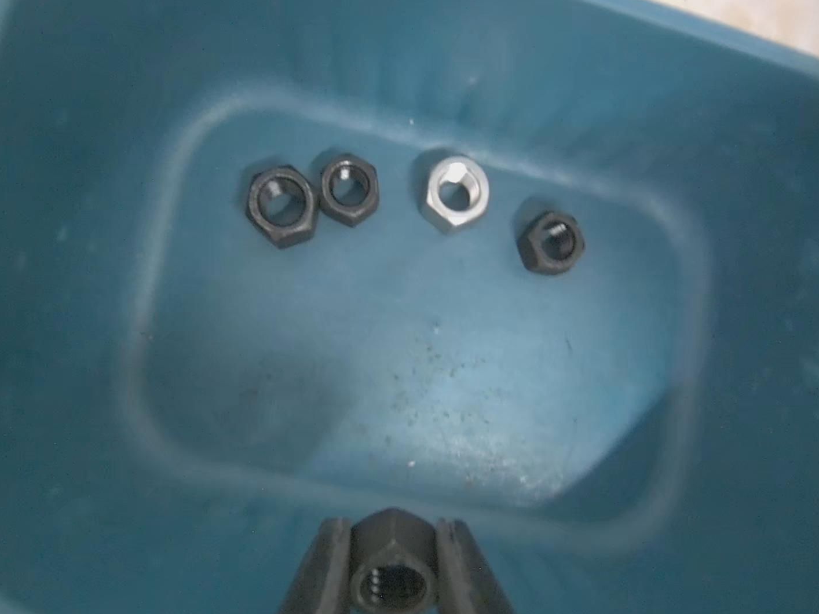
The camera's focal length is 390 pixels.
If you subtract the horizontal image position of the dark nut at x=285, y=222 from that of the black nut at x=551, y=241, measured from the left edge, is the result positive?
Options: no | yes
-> yes
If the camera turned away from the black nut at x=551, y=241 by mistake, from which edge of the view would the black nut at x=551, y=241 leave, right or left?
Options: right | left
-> right
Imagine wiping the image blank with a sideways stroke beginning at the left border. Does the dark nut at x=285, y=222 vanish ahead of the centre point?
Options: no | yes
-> yes
